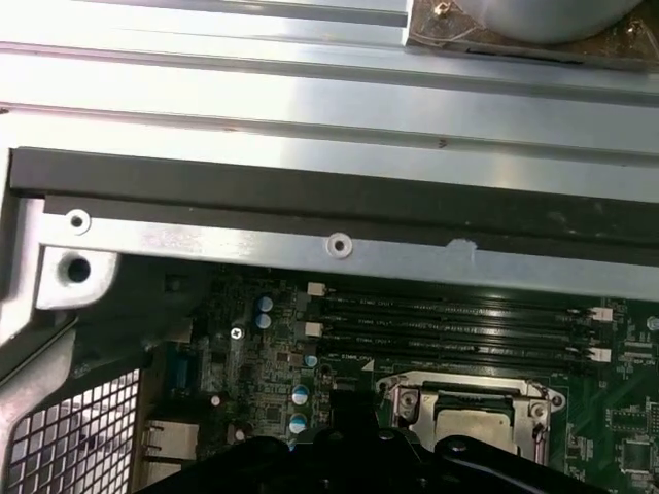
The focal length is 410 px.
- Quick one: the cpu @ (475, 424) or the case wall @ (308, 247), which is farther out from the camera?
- The cpu
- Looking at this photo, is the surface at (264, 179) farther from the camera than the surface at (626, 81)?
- No
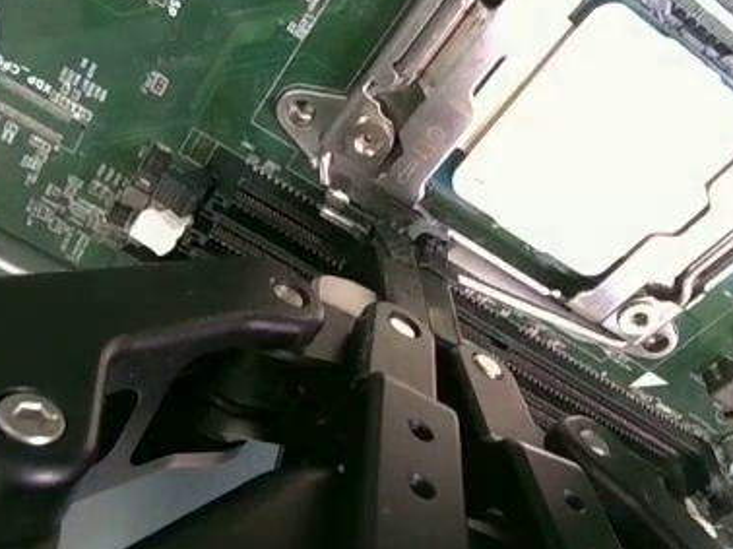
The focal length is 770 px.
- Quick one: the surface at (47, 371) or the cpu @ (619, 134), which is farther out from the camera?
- The cpu @ (619, 134)
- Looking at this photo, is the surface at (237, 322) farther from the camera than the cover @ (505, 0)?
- No
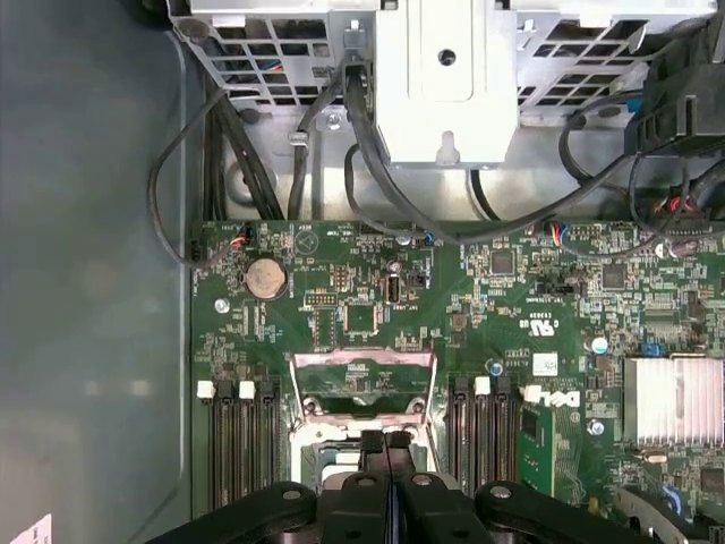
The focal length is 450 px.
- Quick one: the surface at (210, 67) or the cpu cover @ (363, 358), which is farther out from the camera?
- The cpu cover @ (363, 358)
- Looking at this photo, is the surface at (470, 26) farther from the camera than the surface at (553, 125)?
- No
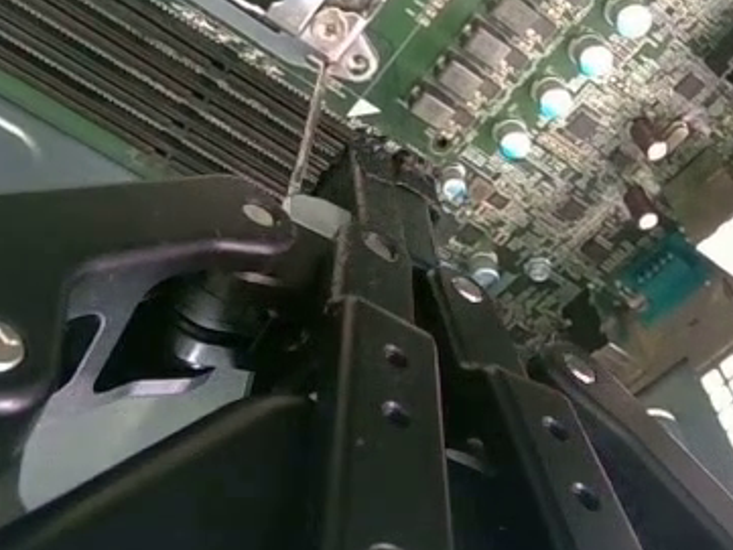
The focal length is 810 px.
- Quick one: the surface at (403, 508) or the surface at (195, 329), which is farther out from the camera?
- The surface at (195, 329)
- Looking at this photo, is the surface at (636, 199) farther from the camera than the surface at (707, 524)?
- Yes
